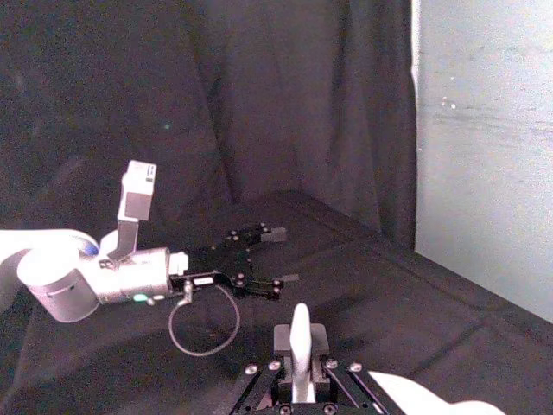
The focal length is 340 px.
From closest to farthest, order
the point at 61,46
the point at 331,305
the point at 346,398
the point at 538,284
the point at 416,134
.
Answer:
the point at 346,398 → the point at 331,305 → the point at 61,46 → the point at 538,284 → the point at 416,134

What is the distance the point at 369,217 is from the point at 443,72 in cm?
41.6

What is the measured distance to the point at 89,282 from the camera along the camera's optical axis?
380 mm

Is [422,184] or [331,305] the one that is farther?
[422,184]

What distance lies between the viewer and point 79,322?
21.19 inches

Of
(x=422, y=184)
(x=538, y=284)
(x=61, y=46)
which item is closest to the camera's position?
(x=61, y=46)

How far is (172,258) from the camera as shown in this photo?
416mm

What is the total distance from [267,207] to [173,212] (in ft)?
0.78

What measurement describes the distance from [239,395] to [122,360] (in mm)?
416

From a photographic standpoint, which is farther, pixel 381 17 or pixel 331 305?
pixel 381 17

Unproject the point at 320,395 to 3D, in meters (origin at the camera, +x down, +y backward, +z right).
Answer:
(0.070, -0.126, 0.016)

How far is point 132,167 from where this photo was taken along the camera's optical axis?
1.035 feet

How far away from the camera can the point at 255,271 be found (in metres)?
0.61

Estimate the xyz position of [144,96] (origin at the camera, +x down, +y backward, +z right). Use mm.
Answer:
(-241, -731, -283)

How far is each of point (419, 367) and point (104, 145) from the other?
0.72 meters

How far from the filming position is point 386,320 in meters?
0.46

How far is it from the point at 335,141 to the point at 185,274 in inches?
24.24

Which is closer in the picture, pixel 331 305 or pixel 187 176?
pixel 331 305

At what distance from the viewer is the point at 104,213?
80.5 cm

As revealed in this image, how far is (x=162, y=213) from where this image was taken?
848mm

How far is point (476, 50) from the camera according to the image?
0.68 m

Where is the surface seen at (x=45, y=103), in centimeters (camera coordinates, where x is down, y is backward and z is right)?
(-21.0, -67.5, -46.2)

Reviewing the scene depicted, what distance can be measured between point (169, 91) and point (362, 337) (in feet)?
2.06
